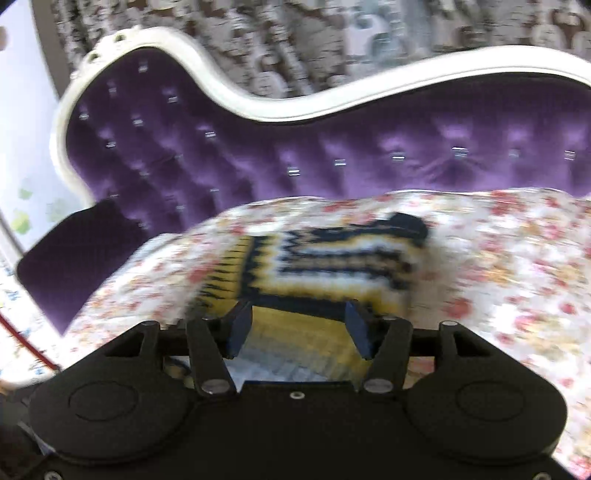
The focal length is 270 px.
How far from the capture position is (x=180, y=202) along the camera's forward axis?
22.23 inches

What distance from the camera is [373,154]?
38.1cm

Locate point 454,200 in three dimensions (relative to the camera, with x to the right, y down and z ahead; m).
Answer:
(0.196, -0.053, 0.304)

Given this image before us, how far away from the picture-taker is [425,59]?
28.9 centimetres

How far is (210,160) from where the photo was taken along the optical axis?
507 millimetres

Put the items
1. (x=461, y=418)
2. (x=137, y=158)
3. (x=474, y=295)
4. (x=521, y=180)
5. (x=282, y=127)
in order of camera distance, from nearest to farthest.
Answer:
(x=461, y=418)
(x=474, y=295)
(x=521, y=180)
(x=282, y=127)
(x=137, y=158)

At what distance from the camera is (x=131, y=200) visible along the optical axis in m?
0.546

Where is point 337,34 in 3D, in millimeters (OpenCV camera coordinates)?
(57, -305, 315)

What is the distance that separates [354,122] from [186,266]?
342 millimetres

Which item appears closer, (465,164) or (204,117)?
(465,164)

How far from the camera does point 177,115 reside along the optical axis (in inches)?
18.67

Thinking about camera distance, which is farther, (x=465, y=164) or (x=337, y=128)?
(x=337, y=128)

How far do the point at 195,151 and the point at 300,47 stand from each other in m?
0.286

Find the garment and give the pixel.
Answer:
(325, 258)

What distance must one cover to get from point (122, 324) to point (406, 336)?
418 millimetres

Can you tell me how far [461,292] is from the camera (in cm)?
20.6

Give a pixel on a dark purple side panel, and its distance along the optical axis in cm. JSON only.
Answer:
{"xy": [74, 251], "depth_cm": 46.6}

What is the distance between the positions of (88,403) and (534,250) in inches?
12.76

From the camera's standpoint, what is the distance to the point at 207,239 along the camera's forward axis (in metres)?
0.453
